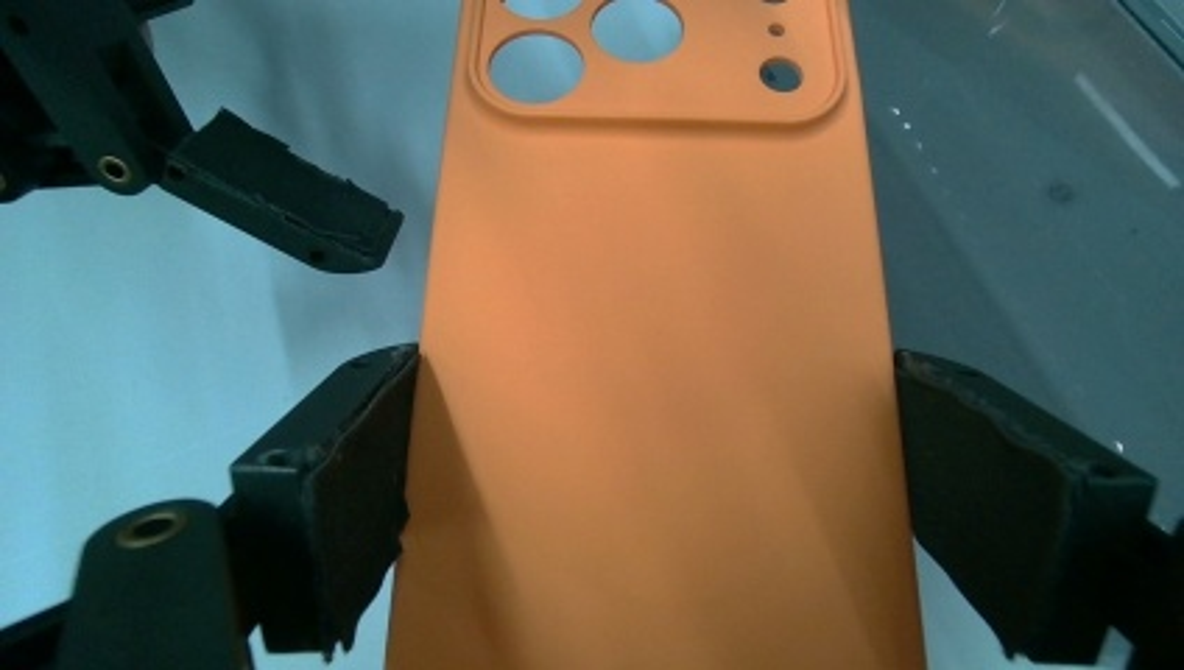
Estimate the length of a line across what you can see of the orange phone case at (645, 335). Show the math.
True span ≈ 6.4 cm
Edges: (423, 335), (889, 335)
Span in the image = 889 − 423 = 466 px
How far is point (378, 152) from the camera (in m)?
0.189
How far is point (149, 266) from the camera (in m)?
0.174
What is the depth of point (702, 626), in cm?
7.3
